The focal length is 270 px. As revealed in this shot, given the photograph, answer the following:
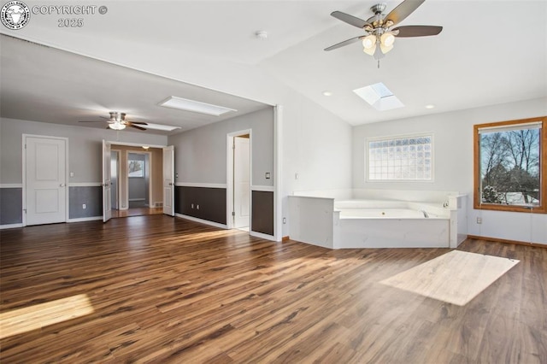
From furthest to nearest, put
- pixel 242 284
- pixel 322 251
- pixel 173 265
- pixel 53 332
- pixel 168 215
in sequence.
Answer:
pixel 168 215
pixel 322 251
pixel 173 265
pixel 242 284
pixel 53 332

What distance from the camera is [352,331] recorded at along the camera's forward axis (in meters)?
2.04

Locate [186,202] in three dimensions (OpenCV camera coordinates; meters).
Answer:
(-2.40, 0.56, 7.43)

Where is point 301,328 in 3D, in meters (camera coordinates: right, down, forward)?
(0.22, 1.14, 2.09)

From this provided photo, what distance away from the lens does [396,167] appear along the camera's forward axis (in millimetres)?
6285

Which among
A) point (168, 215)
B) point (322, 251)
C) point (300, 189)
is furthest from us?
point (168, 215)

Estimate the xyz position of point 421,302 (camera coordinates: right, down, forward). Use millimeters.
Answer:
(1394, 1137, 2520)

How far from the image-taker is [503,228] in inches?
191

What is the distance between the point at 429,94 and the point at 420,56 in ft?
4.32

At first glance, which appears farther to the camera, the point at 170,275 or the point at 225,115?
the point at 225,115

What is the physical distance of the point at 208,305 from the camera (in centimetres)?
247

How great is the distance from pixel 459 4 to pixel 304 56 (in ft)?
6.25

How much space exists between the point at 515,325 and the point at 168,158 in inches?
314

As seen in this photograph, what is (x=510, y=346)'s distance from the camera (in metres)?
1.88

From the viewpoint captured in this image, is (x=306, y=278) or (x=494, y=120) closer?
(x=306, y=278)

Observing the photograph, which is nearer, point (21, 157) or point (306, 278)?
point (306, 278)

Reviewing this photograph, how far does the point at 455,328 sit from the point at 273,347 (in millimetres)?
1443

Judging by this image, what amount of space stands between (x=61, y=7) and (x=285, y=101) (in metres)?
3.33

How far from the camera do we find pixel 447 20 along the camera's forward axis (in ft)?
9.65

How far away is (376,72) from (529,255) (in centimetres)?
361

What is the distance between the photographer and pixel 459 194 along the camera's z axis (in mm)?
5242

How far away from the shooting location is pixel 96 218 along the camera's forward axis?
718 cm

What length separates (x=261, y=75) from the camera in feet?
15.0
